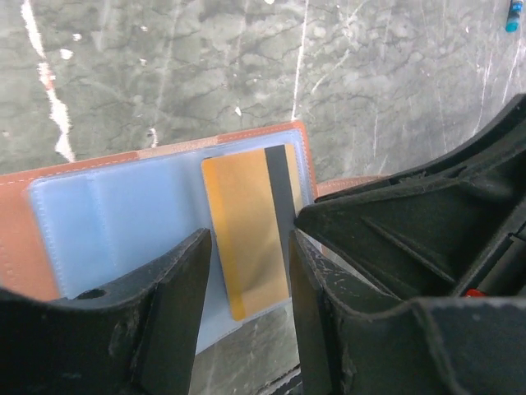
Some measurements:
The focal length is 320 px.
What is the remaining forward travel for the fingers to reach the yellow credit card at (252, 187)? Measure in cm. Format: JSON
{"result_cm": 3}

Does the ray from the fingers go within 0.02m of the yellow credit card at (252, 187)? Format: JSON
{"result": true}

